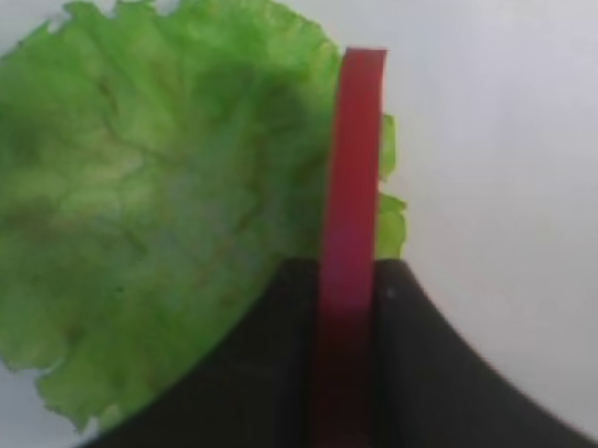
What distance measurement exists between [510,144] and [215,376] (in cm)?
14.4

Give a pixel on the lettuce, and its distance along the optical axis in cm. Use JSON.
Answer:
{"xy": [132, 218], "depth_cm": 20.2}

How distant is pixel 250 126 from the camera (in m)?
0.194

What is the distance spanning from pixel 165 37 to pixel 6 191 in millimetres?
60

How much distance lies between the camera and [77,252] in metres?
0.205

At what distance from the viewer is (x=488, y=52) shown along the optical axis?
0.198 m

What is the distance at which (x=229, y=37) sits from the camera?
19.0 centimetres

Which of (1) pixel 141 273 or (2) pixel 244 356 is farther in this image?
(1) pixel 141 273

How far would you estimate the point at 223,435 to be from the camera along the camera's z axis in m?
0.070

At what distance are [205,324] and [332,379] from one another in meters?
0.101

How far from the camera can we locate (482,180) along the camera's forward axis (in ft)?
0.677

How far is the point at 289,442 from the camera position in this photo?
0.255 ft

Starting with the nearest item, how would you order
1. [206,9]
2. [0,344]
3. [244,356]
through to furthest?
[244,356] < [206,9] < [0,344]

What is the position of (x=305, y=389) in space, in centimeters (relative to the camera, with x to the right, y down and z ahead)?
(0.1, 2.2, 9.9)

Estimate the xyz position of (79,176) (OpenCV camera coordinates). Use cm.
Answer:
(-5.8, -1.3, 20.2)

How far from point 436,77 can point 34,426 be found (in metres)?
0.155

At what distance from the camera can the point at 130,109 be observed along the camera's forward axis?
0.197 m

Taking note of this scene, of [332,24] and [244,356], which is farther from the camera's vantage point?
[332,24]

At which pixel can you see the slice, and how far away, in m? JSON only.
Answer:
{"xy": [356, 173], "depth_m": 0.106}
